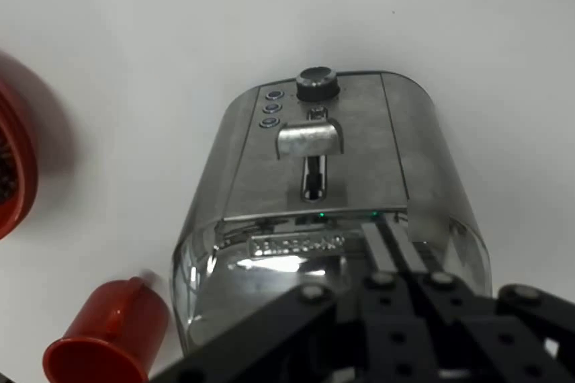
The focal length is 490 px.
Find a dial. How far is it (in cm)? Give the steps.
Location: (318, 84)
Edge pixels: (296, 86), (337, 81)
Apparent span = √((337 − 296)² + (86 − 81)²) = 41 px
Actual span ≈ 2.4 cm
Distance = focal length × actual span / apparent span = 490 × 2.4 / 41 = 28.7 cm
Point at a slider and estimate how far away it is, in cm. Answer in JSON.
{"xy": [309, 139], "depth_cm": 22.3}
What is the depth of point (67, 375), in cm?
44.5
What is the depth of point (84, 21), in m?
0.349
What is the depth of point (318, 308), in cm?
11.6
